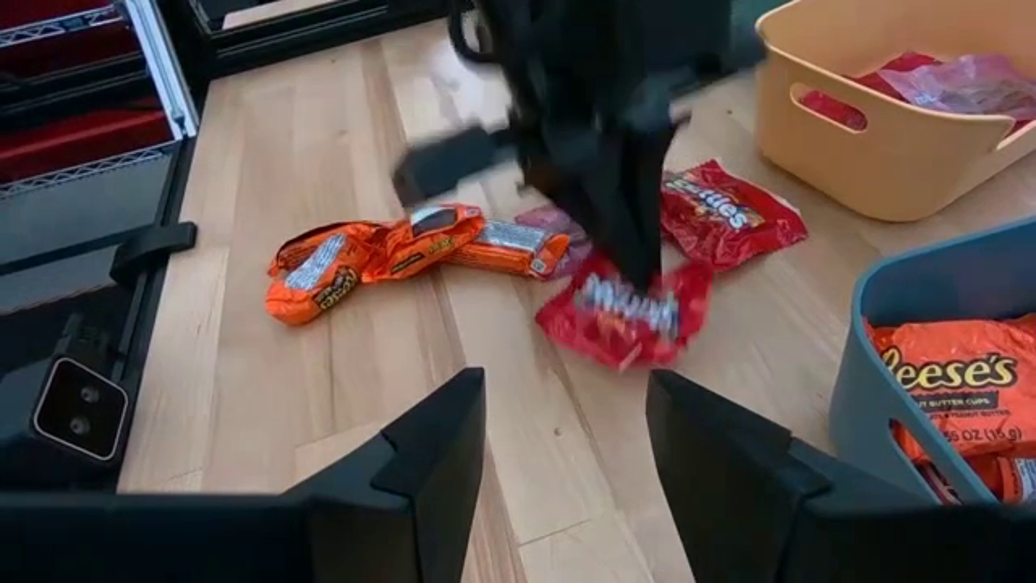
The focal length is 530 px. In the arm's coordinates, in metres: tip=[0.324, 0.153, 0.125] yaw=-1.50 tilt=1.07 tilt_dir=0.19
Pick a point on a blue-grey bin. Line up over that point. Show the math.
Blue-grey bin: pixel (965, 277)
Spot straight below the gripper: (615, 553)
Offset right in the picture ≈ 0.148 m
Offset up in the picture ≈ 0.081 m
Picture right, in the arm's axes = (cos(yaw), sin(yaw)) = (cos(-1.50), sin(-1.50)) = (0.071, -0.997)
Picture up, in the arm's axes = (-sin(yaw), cos(yaw)) = (0.997, 0.071)
Move = offset right × picture right + offset up × picture up = 0.148 × (0.071, -0.997) + 0.081 × (0.997, 0.071) = (0.091, -0.142) m
New position = tip + move = (0.324, 0.153) + (0.091, -0.142) = (0.415, 0.011) m
Distance to move = √(0.091² + (-0.142)²) = 0.169 m
Lined up to begin with (within 0.02 m)? 0.169 ≥ 0.02, so no
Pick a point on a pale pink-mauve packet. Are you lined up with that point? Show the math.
Pale pink-mauve packet: pixel (544, 221)
Spot straight below the gripper: (615, 553)
Offset right in the picture ≈ -0.023 m
Offset up in the picture ≈ 0.197 m
Picture right, in the arm's axes = (cos(yaw), sin(yaw)) = (cos(-1.50), sin(-1.50)) = (0.071, -0.997)
Picture up, in the arm's axes = (-sin(yaw), cos(yaw)) = (0.997, 0.071)
Move = offset right × picture right + offset up × picture up = -0.023 × (0.071, -0.997) + 0.197 × (0.997, 0.071) = (0.195, 0.037) m
New position = tip + move = (0.324, 0.153) + (0.195, 0.037) = (0.519, 0.190) m
Distance to move = √(0.195² + 0.037²) = 0.198 m
Lined up (within 0.02 m)? 0.198 ≥ 0.02, so no
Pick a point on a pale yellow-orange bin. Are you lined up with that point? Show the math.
Pale yellow-orange bin: pixel (897, 169)
Spot straight below the gripper: (615, 553)
Offset right in the picture ≈ 0.164 m
Offset up in the picture ≈ 0.165 m
Picture right, in the arm's axes = (cos(yaw), sin(yaw)) = (cos(-1.50), sin(-1.50)) = (0.071, -0.997)
Picture up, in the arm's axes = (-sin(yaw), cos(yaw)) = (0.997, 0.071)
Move = offset right × picture right + offset up × picture up = 0.164 × (0.071, -0.997) + 0.165 × (0.997, 0.071) = (0.176, -0.152) m
New position = tip + move = (0.324, 0.153) + (0.176, -0.152) = (0.500, 0.001) m
Distance to move = √(0.176² + (-0.152)²) = 0.233 m
Lined up (within 0.02 m)? 0.233 ≥ 0.02, so no
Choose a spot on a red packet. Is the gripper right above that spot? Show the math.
Red packet: pixel (620, 326)
Spot straight below the gripper: (615, 553)
Offset right in the picture ≈ 0.015 m
Offset up in the picture ≈ 0.094 m
Picture right, in the arm's axes = (cos(yaw), sin(yaw)) = (cos(-1.50), sin(-1.50)) = (0.071, -0.997)
Picture up, in the arm's axes = (-sin(yaw), cos(yaw)) = (0.997, 0.071)
Move = offset right × picture right + offset up × picture up = 0.015 × (0.071, -0.997) + 0.094 × (0.997, 0.071) = (0.095, -0.008) m
New position = tip + move = (0.324, 0.153) + (0.095, -0.008) = (0.419, 0.145) m
Distance to move = √(0.095² + (-0.008)²) = 0.095 m
Lined up (within 0.02 m)? 0.095 ≥ 0.02, so no
